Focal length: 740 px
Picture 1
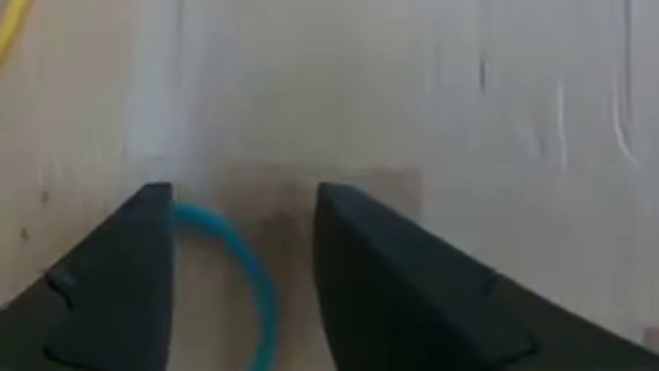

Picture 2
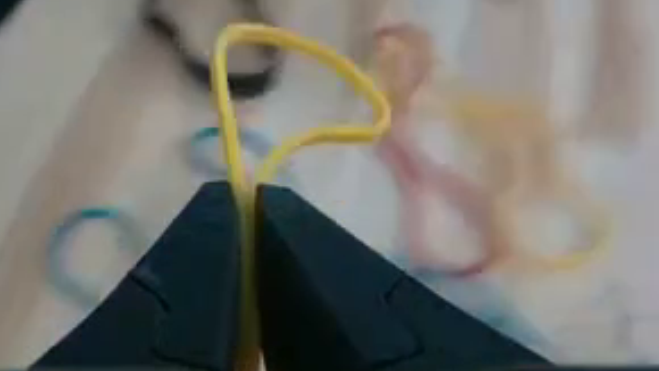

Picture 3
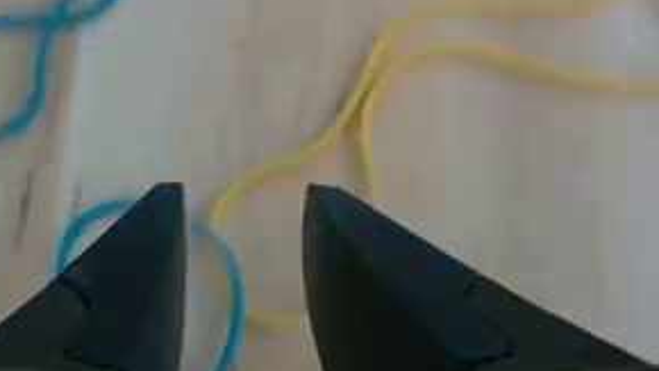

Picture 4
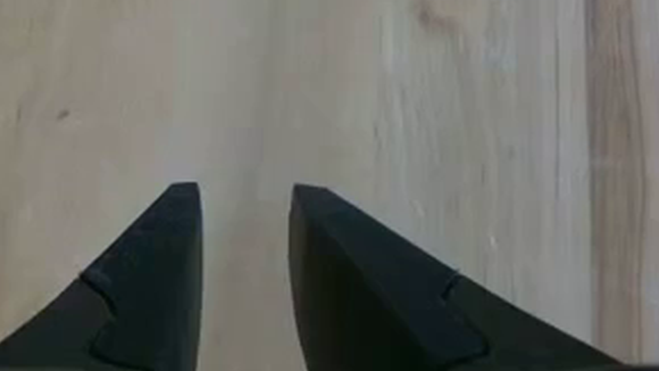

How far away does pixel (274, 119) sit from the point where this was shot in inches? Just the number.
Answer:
6.2
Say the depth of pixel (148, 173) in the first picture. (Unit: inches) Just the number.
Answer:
3.5
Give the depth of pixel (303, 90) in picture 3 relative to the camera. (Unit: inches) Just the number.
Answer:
7.2
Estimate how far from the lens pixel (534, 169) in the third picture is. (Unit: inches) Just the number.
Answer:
7.1
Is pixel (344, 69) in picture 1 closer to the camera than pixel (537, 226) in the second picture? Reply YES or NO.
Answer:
YES.
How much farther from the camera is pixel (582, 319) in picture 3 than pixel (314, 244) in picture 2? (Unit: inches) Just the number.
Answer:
3.4
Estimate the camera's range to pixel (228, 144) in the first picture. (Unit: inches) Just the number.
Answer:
3.6
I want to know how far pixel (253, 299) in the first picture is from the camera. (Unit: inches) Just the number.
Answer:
3.7
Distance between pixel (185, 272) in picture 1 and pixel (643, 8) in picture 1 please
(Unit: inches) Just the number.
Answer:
2.4
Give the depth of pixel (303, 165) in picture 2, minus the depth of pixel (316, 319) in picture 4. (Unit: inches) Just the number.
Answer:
9.2
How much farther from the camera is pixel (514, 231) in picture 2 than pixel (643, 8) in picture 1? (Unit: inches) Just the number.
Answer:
9.1
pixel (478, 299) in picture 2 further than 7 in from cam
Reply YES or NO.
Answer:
YES.
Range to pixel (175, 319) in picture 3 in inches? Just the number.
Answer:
3.3
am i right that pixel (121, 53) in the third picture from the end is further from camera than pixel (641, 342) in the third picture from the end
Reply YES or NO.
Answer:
YES.
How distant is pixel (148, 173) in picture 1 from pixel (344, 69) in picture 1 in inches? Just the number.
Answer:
1.1
